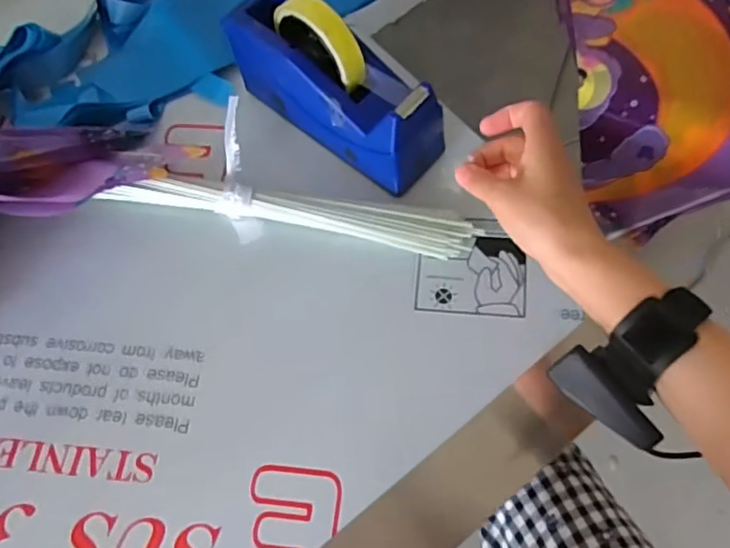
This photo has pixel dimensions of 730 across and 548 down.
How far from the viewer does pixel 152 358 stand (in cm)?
50.7

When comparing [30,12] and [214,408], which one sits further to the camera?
[30,12]

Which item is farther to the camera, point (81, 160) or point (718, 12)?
point (718, 12)

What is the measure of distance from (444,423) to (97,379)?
0.287 meters

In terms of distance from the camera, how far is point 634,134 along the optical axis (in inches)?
23.84

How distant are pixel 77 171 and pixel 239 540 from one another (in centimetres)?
34.9

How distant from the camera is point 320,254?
1.702ft

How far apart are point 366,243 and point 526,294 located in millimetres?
143

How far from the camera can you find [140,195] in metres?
0.559

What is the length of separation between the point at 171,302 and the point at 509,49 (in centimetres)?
92.7

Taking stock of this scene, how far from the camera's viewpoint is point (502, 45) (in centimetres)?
118.8

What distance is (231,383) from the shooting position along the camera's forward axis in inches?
19.46

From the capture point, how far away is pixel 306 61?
503 millimetres

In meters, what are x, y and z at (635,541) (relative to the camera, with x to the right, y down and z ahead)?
(0.197, 0.195, 0.425)

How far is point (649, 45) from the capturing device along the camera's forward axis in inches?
24.45

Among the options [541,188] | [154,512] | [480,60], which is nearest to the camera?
[541,188]

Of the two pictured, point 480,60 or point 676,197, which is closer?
point 676,197

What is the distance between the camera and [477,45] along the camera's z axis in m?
1.195

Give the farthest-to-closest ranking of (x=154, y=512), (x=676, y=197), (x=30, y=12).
(x=30, y=12) → (x=676, y=197) → (x=154, y=512)

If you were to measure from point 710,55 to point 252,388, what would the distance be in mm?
567

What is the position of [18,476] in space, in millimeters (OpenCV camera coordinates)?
(-269, 158, 474)

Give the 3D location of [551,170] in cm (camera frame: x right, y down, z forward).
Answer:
(11.9, -6.6, 37.8)

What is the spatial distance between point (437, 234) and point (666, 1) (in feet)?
1.296
